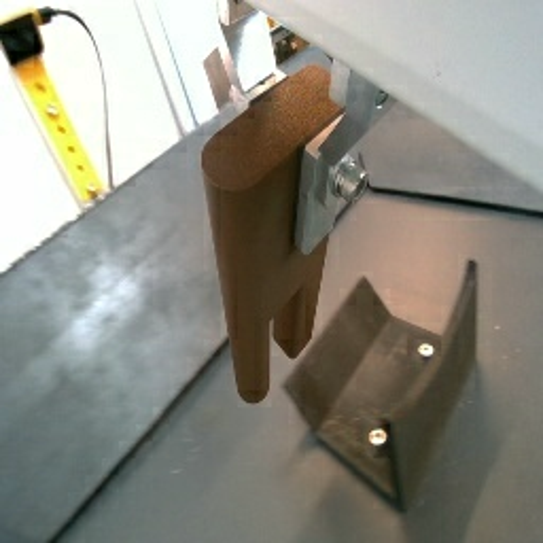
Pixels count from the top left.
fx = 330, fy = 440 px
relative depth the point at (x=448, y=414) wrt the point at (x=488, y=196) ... -5.2 inches
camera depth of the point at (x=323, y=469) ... 10.2 inches
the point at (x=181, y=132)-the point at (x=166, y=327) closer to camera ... the point at (x=166, y=327)
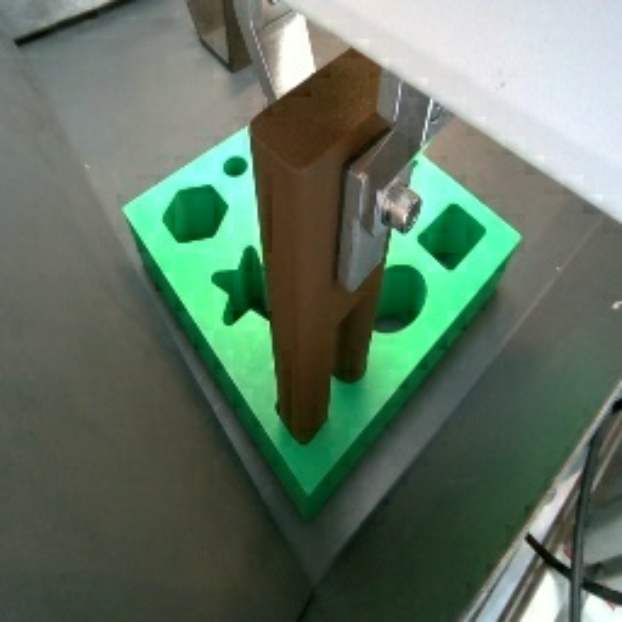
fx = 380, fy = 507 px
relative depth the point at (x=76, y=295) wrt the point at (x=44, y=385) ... 2.5 inches
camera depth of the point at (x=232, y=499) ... 9.3 inches
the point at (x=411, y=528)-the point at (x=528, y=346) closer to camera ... the point at (x=411, y=528)
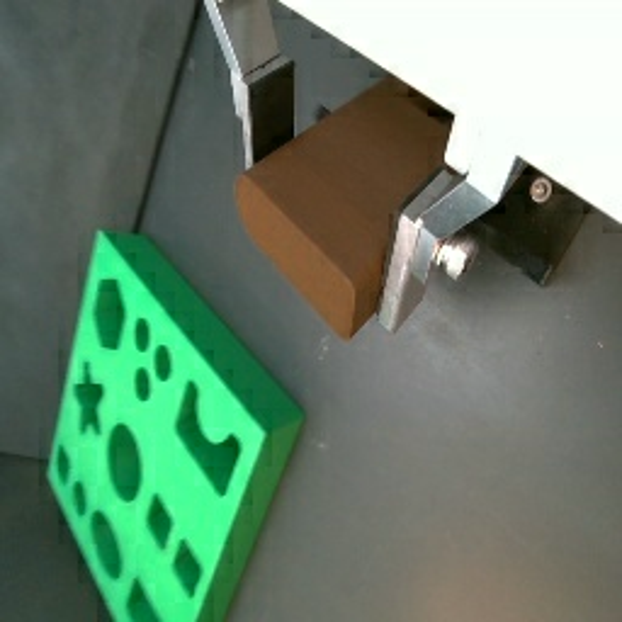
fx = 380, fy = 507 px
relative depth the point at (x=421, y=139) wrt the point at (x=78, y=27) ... -6.7 inches
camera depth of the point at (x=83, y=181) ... 14.5 inches
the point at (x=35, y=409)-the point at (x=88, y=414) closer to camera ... the point at (x=88, y=414)
